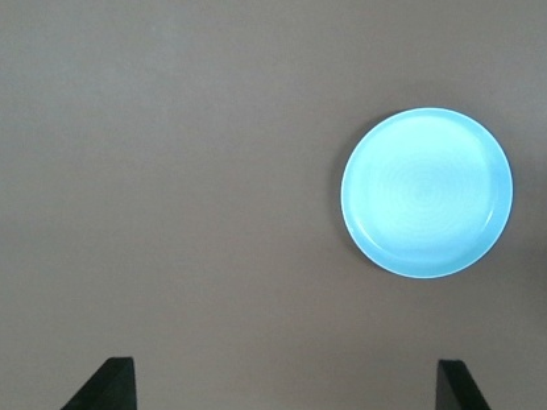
the blue plate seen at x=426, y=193 left/right from fingers: right: 13 centimeters
the blue plate offset from the jaw tips along pointing direction: 40 centimeters
